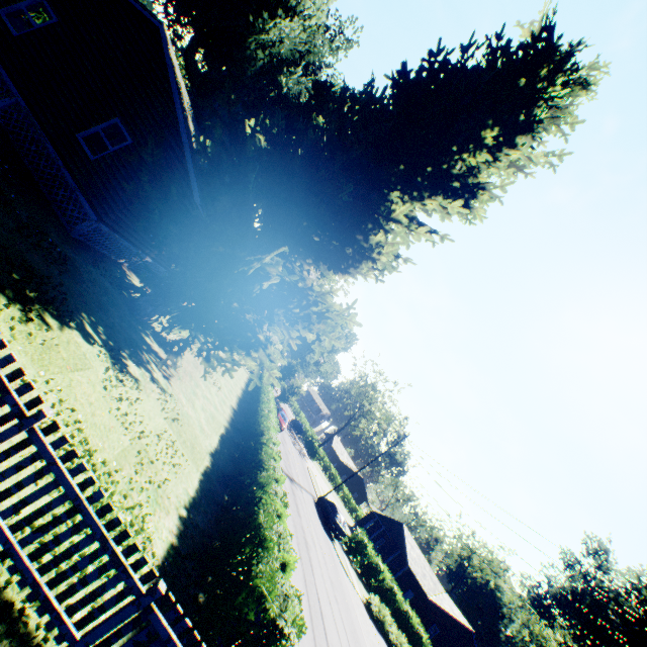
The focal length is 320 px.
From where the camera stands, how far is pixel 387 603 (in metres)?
31.0

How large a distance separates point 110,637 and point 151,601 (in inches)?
24.7

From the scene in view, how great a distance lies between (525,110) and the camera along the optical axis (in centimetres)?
1470

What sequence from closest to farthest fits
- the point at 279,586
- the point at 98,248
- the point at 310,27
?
the point at 279,586, the point at 98,248, the point at 310,27

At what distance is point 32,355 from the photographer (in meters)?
6.19

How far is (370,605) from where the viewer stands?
23.8m

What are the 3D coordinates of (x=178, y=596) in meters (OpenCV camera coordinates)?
(-2.75, 5.18, 6.12)

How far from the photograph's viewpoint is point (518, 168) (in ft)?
58.2

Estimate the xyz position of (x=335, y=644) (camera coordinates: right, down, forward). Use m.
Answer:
(0.46, 12.73, 12.83)

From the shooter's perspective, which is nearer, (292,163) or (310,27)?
(292,163)

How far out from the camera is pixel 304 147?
12.0m

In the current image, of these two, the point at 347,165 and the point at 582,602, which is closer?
the point at 347,165

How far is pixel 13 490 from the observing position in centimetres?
374

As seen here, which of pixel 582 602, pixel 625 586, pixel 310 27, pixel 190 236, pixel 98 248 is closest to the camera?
pixel 190 236

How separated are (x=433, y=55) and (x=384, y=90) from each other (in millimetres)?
4340

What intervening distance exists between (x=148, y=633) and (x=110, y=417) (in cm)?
476

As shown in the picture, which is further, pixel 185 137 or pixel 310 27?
pixel 310 27

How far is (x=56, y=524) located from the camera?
379 centimetres

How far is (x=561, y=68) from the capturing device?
52.7ft

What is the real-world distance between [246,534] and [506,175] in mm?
18417

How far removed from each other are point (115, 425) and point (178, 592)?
3670 mm

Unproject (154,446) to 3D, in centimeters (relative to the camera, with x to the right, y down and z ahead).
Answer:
(-445, 323, 850)

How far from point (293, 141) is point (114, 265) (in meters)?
9.44
